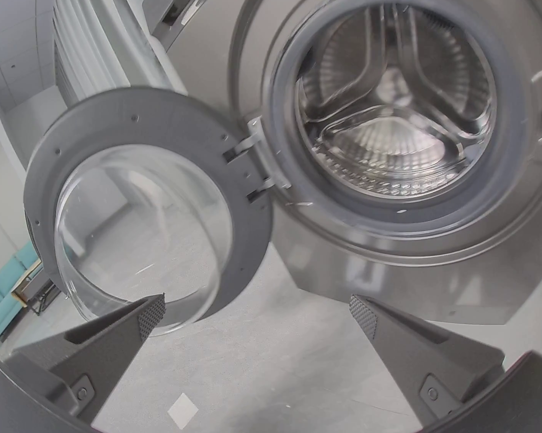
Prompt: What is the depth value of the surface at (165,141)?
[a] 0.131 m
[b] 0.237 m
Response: b

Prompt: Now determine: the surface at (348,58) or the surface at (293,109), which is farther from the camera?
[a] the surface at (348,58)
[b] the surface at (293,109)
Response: a

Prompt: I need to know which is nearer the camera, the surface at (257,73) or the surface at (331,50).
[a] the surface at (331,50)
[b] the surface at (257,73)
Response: b

